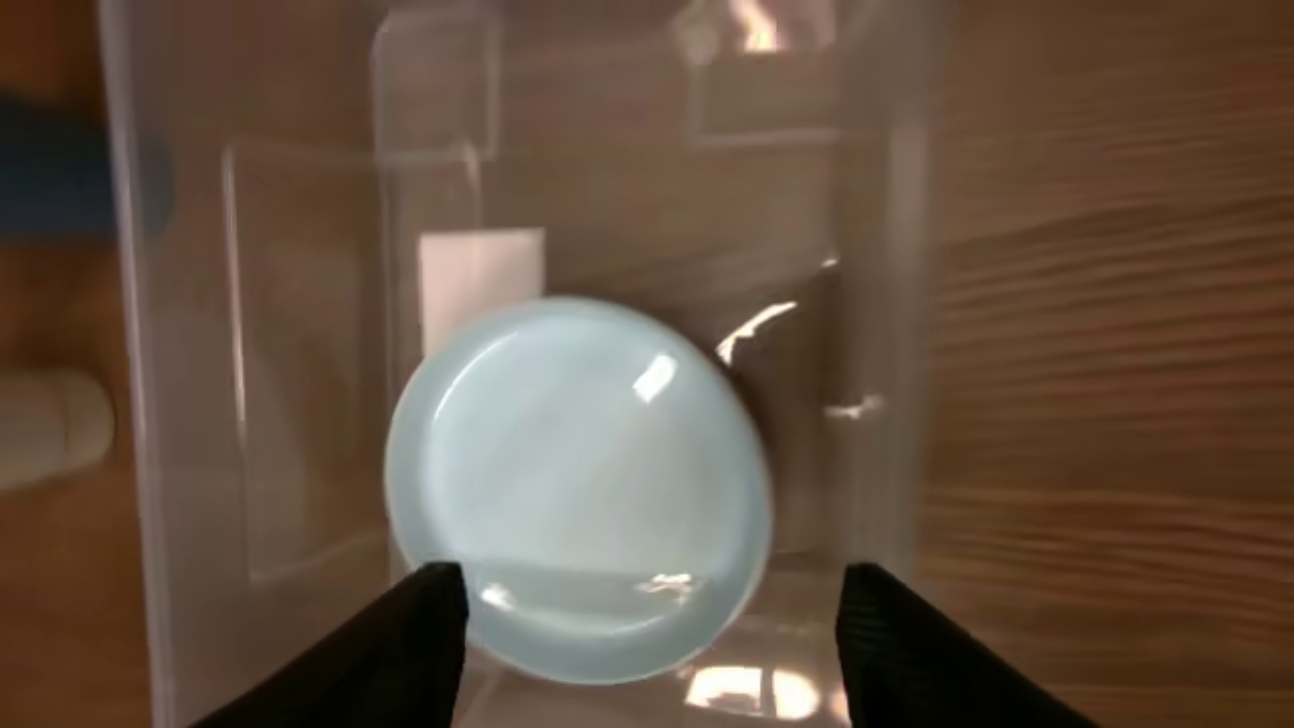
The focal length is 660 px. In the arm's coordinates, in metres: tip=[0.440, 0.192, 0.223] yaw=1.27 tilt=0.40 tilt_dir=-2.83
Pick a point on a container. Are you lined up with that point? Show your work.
Container: at (203, 405)
Going straight down, the gripper lands at: (757, 388)
Error right in the picture: about -0.349 m
Error up in the picture: about -0.028 m
Picture right, in the arm's axes = (cos(yaw), sin(yaw)) = (cos(1.27), sin(1.27)) = (0.296, 0.955)
Picture up, in the arm's axes = (-sin(yaw), cos(yaw)) = (-0.955, 0.296)
Move = error right * picture right + error up * picture up = -0.349 * (0.296, 0.955) + (-0.028) * (-0.955, 0.296) = (-0.077, -0.342) m
Target = tip + move = (0.440, 0.192) + (-0.077, -0.342) = (0.363, -0.150) m
Distance to move = sqrt((-0.077)^2 + (-0.342)^2) = 0.351 m
Lined up (within 0.02 m)? 0.351 >= 0.02, so no
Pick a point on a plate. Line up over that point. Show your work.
Plate: at (581, 486)
Going straight down, the gripper lands at: (757, 388)
Error right in the picture: about -0.084 m
Error up in the picture: about -0.050 m
Picture right, in the arm's axes = (cos(yaw), sin(yaw)) = (cos(1.27), sin(1.27)) = (0.296, 0.955)
Picture up, in the arm's axes = (-sin(yaw), cos(yaw)) = (-0.955, 0.296)
Move = error right * picture right + error up * picture up = -0.084 * (0.296, 0.955) + (-0.050) * (-0.955, 0.296) = (0.023, -0.095) m
Target = tip + move = (0.440, 0.192) + (0.023, -0.095) = (0.463, 0.097) m
Distance to move = sqrt(0.023^2 + (-0.095)^2) = 0.098 m
Lined up before the move (within 0.02 m)? 0.098 >= 0.02, so no
